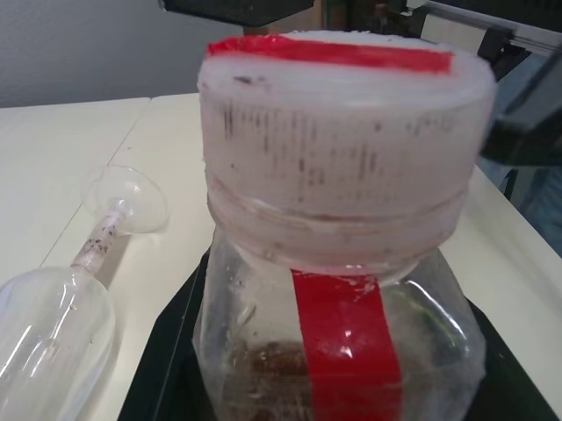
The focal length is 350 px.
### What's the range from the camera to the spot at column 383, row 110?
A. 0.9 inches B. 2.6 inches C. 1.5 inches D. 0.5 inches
B

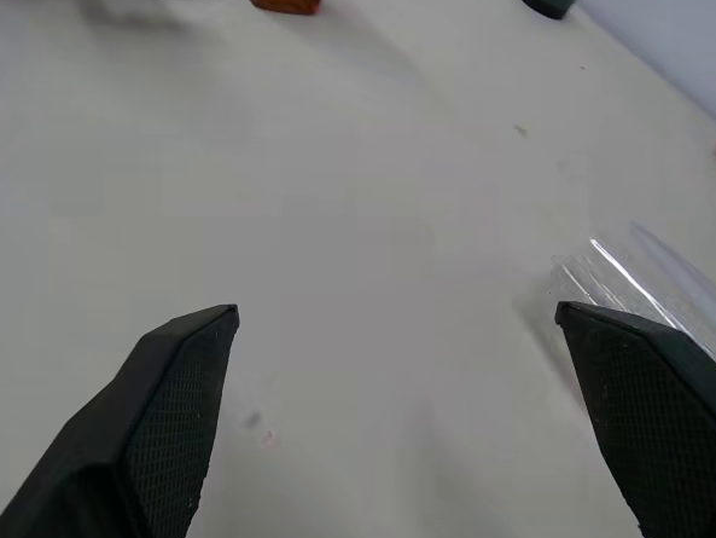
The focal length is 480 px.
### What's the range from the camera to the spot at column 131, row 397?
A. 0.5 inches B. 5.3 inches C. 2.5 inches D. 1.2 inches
C

